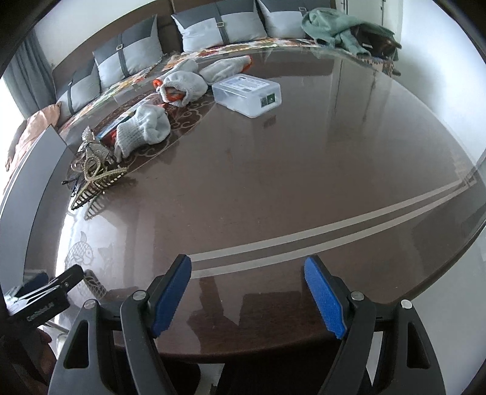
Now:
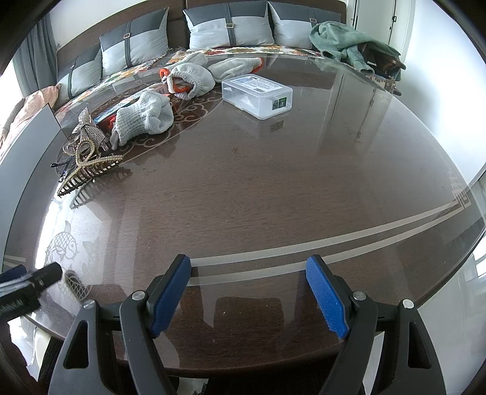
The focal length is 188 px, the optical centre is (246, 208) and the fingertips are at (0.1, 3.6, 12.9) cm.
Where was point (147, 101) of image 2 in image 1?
[143, 114]
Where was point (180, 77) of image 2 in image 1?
[172, 86]
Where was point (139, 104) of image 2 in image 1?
[137, 118]
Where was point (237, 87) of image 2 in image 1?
[226, 89]
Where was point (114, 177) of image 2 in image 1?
[122, 187]
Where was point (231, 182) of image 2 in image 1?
[228, 182]
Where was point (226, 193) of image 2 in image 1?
[223, 192]
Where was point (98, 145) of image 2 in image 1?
[104, 160]
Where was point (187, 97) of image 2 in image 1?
[181, 104]
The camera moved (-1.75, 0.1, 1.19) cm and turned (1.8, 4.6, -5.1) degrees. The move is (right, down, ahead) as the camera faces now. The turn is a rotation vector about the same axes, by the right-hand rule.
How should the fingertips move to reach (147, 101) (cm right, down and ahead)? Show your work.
Same point in image 1: (143, 114)
Lens distortion: too large to triangulate
Estimated depth ≈ 17.5 cm
Right of the camera ≈ -11.9 cm
Down from the camera ≈ -13.0 cm
Offset = (right, down, depth) - fingertips = (-11.9, -13.0, 17.5) - (0.1, 3.6, 12.9) = (-12.0, -16.6, 4.6) cm
Would the fingertips close on that exact spot? no
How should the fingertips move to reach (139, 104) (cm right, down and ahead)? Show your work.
Same point in image 1: (137, 118)
Lens distortion: too large to triangulate
Estimated depth ≈ 17.5 cm
Right of the camera ≈ -13.0 cm
Down from the camera ≈ -12.7 cm
Offset = (right, down, depth) - fingertips = (-13.0, -12.7, 17.5) - (0.1, 3.6, 12.9) = (-13.1, -16.3, 4.6) cm
Would the fingertips close on that exact spot? no
